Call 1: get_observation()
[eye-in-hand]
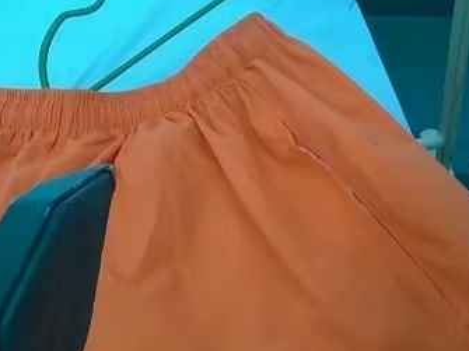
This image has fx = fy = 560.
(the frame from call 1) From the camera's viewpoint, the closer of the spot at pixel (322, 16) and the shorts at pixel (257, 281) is the shorts at pixel (257, 281).
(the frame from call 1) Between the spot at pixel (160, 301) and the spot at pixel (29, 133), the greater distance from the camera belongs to the spot at pixel (29, 133).
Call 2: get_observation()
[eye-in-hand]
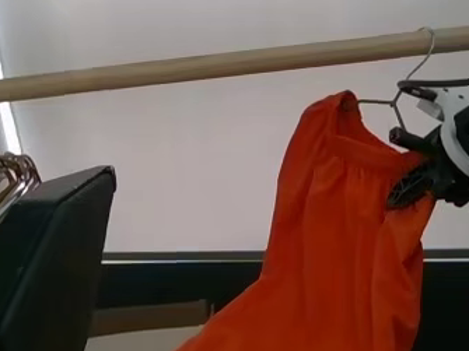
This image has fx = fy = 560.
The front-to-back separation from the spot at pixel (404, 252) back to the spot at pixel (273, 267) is 12.9 centimetres.
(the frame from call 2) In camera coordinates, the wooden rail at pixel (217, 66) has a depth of 67.1 centimetres.
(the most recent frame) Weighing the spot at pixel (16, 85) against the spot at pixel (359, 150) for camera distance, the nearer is the spot at pixel (359, 150).
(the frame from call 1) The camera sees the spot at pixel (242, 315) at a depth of 24.2 centimetres.
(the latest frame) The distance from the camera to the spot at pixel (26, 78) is 68.1 centimetres.
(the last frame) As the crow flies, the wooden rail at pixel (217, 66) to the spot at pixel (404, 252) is 31.4 centimetres.
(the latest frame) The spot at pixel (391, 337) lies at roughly 50.1 centimetres from the camera.
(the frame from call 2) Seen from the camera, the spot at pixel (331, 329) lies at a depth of 57.2 centimetres.
